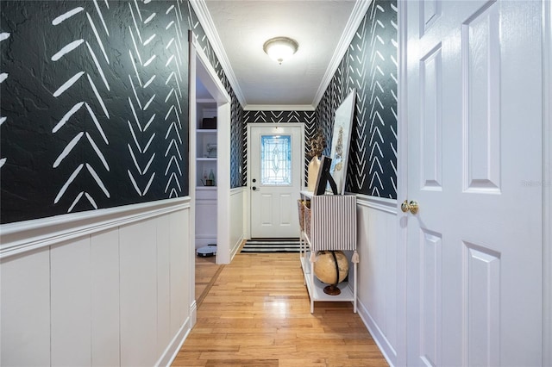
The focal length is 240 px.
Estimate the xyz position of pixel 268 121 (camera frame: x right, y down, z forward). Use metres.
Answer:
(-0.13, -1.10, 4.22)

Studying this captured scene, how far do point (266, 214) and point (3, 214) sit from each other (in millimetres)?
3748

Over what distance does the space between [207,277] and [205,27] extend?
7.71ft

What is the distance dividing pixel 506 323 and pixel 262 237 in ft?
12.2

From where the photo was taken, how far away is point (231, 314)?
1.82 meters

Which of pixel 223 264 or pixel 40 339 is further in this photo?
pixel 223 264

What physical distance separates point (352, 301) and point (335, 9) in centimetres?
234

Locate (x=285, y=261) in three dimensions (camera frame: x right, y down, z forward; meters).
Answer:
(0.13, 1.00, 3.07)

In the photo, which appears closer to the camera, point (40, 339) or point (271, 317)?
point (40, 339)

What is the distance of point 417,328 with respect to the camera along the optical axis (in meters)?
1.10

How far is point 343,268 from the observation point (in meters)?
1.89

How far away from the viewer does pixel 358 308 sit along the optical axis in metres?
1.85

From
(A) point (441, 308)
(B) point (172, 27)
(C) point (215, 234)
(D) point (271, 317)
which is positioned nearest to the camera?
(A) point (441, 308)

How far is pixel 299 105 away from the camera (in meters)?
4.18

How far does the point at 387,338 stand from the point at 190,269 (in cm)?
129

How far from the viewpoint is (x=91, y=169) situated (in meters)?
0.79

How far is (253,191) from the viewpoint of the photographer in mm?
4230

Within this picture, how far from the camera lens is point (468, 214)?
0.81 m

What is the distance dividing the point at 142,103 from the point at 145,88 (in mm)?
80

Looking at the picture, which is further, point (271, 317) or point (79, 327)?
point (271, 317)

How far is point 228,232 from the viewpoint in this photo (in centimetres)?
299

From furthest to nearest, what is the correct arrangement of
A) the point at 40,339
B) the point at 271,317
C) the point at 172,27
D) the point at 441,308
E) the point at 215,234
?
1. the point at 215,234
2. the point at 271,317
3. the point at 172,27
4. the point at 441,308
5. the point at 40,339

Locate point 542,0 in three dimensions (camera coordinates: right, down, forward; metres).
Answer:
(0.64, -0.44, 0.58)
